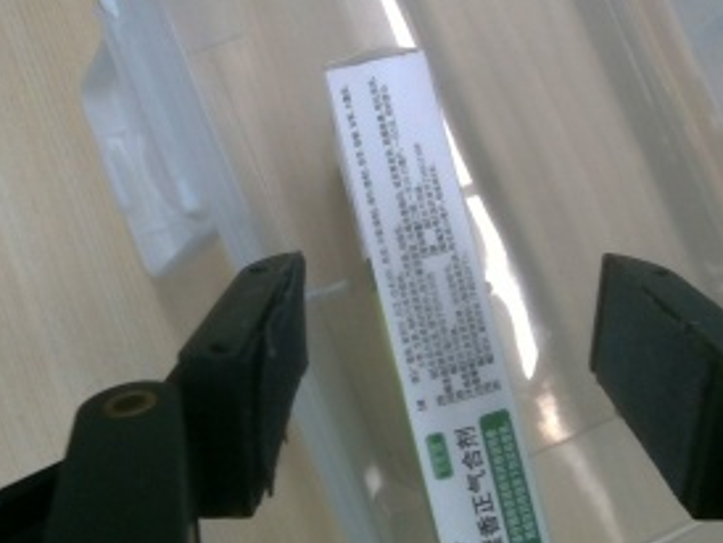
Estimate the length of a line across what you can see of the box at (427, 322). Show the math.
True span ≈ 2.7 cm
Edge pixels: (388, 332), (488, 308)
Span in the image = √((488 - 388)² + (332 - 308)²) = 103 px
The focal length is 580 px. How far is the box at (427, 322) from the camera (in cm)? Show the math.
Distance = focal length × true span / span in the image = 580 × 2.7 / 103 = 15.2 cm
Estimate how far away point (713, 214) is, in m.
0.255
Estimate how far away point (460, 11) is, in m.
0.254
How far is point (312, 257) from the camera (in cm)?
24.2
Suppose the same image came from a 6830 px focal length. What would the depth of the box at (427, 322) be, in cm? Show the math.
Distance = focal length × true span / span in the image = 6830 × 2.7 / 103 = 179.0 cm
